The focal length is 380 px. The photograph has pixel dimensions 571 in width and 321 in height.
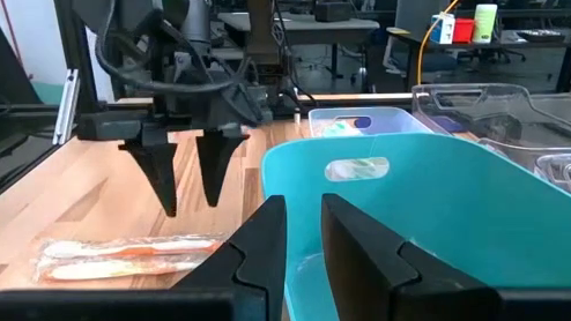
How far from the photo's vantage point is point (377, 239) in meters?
0.077

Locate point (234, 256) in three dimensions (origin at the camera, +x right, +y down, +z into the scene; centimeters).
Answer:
(-0.9, 1.7, 6.9)

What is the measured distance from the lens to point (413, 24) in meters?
3.144

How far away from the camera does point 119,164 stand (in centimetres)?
55.0

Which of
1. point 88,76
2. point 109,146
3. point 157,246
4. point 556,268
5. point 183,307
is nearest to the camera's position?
point 183,307

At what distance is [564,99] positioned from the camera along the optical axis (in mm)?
3512

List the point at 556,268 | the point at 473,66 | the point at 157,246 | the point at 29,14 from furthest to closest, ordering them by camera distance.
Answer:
the point at 473,66 > the point at 29,14 > the point at 157,246 > the point at 556,268

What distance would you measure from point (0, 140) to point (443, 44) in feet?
7.384

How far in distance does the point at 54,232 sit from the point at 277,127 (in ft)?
1.338

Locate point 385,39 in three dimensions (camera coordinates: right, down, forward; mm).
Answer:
(936, -1136, 3505)

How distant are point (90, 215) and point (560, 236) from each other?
44.0cm

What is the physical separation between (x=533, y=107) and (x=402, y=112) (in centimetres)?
26.9

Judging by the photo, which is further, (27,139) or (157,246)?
(27,139)

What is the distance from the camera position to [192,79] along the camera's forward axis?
31.1cm

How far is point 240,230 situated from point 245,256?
0.043 feet

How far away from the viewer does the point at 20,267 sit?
34.4 centimetres

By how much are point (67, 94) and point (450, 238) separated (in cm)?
66.3

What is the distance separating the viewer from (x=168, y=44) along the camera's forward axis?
0.299 metres

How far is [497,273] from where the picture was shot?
0.982 feet

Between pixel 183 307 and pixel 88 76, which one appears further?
pixel 88 76

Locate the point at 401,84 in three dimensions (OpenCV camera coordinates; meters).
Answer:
(1.042, -0.684, 3.384)

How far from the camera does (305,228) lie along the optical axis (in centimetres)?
34.2
